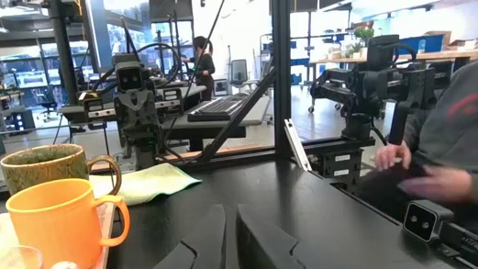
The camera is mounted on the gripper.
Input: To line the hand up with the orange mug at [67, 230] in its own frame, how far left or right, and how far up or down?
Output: 14.4 centimetres to the left; 10.1 centimetres down
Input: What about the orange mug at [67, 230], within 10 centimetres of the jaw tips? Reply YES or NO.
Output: NO
